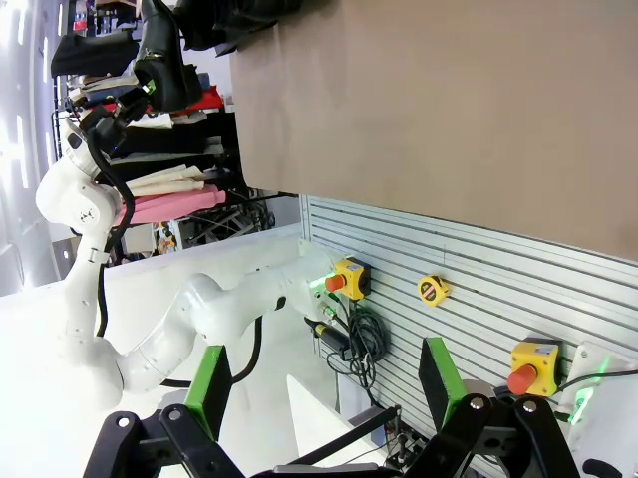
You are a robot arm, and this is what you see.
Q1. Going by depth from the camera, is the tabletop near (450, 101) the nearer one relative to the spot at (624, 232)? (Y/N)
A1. N

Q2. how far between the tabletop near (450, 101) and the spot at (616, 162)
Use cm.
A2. around 22.1 centimetres

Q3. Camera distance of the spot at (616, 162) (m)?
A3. around 0.262 metres

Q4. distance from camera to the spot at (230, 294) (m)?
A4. around 0.837 metres

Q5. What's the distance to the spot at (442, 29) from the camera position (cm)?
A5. around 38.6 centimetres

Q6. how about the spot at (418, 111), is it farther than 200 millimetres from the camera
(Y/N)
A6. Y

